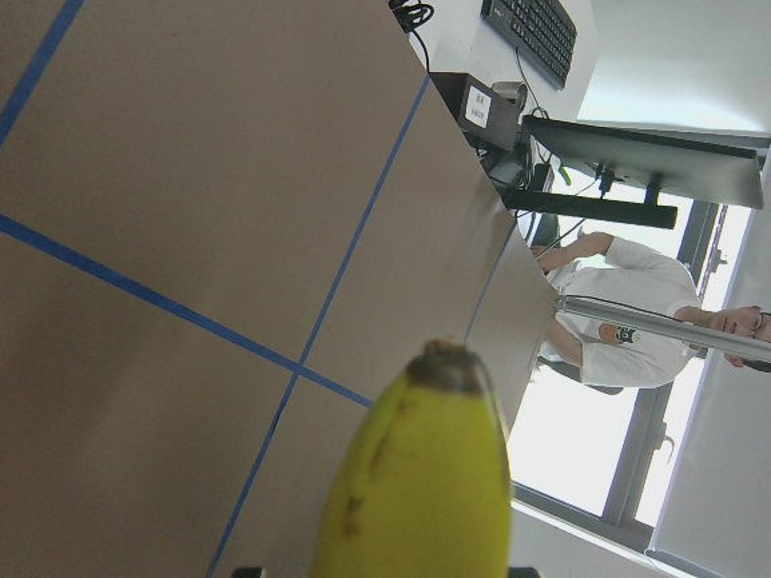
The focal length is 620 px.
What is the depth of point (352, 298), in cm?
74.7
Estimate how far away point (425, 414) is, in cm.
11.3
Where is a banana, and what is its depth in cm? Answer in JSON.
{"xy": [418, 497], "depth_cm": 11.6}
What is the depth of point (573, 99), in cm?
155.3
